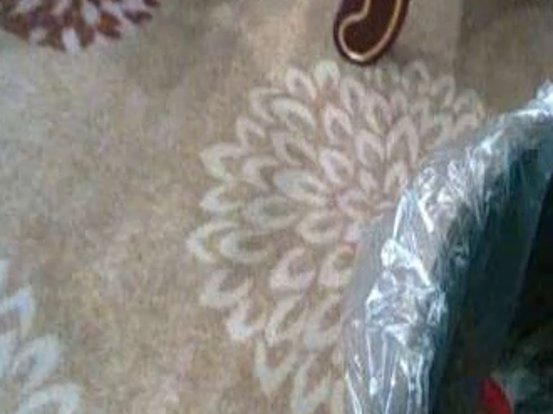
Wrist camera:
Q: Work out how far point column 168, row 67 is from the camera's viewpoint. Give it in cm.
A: 72.6cm
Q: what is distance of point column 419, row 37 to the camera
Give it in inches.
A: 30.3in
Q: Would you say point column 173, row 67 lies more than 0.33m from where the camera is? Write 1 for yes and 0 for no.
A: 1
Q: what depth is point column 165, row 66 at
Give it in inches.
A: 28.7in
